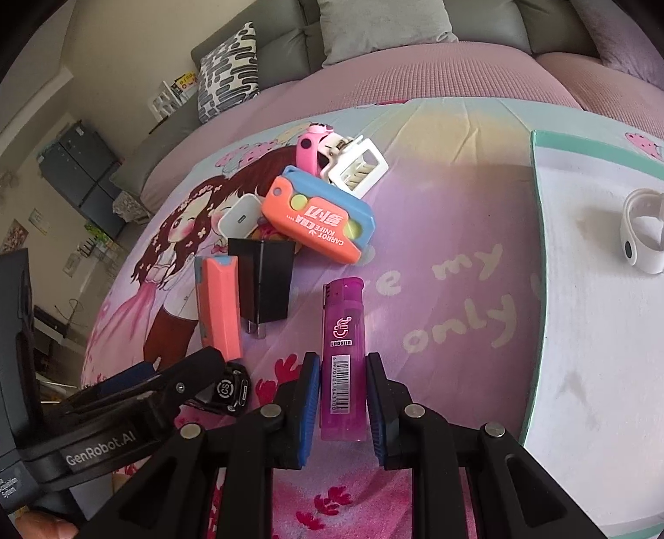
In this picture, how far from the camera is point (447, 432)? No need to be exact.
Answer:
about 6 centimetres
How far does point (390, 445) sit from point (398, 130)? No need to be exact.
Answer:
about 27 centimetres
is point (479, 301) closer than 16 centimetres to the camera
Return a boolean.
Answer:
true
